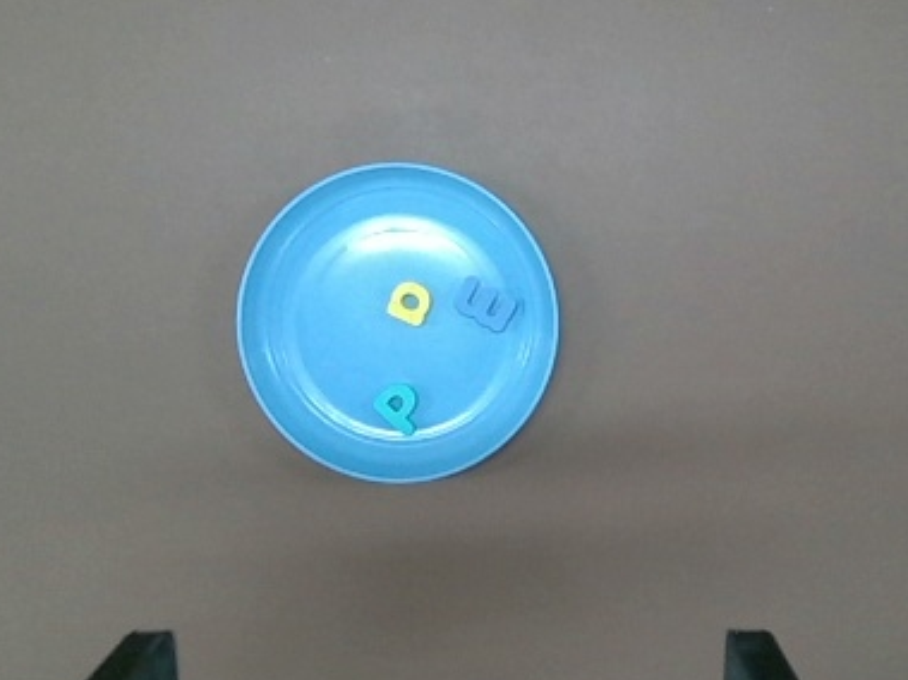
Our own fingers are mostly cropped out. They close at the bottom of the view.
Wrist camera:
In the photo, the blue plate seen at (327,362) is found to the left of the gripper.
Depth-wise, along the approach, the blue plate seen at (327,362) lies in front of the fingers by 42.2 cm.
